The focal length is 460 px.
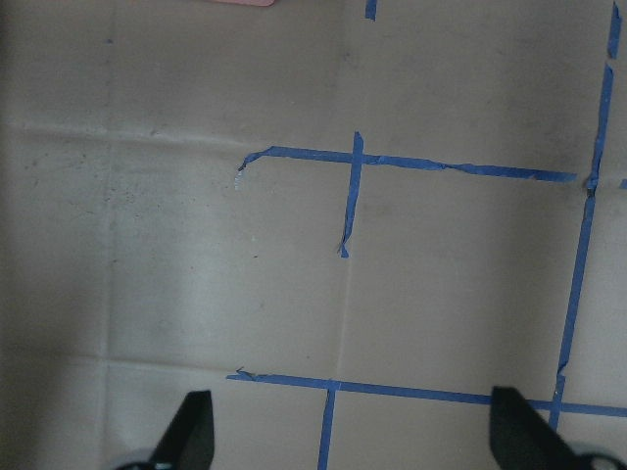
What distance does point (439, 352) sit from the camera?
479mm

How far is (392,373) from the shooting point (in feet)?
1.583

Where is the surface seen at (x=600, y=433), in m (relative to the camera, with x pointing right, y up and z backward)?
(0.305, -0.213, -0.485)

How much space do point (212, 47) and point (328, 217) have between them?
204 mm

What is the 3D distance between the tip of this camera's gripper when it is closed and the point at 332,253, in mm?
312

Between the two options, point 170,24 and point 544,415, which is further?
point 544,415

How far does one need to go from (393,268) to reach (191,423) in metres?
0.364

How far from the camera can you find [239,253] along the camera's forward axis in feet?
1.549

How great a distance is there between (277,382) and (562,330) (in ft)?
0.995

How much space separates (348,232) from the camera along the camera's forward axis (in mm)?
467

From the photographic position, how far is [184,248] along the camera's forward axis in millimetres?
473

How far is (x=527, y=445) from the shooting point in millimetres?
119

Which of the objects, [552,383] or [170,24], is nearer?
[170,24]

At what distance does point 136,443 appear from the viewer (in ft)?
1.639

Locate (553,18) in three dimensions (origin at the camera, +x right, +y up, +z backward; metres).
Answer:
(0.229, 0.210, -0.438)

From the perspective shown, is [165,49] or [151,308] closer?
[165,49]

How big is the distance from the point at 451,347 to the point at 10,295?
47.1 centimetres

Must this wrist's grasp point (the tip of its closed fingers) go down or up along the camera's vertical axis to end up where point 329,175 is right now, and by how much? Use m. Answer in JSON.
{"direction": "up", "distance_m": 0.118}

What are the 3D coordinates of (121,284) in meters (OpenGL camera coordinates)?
(-0.204, -0.052, -0.479)

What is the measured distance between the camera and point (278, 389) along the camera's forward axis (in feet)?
1.601

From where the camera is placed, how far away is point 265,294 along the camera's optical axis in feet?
1.562

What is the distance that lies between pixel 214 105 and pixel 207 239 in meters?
0.136

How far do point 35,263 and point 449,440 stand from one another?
478mm

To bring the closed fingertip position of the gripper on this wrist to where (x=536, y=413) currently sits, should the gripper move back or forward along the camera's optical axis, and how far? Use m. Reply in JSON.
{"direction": "back", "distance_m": 0.034}

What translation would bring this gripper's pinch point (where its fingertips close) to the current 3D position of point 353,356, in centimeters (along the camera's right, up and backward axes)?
(2.8, -7.1, -32.1)
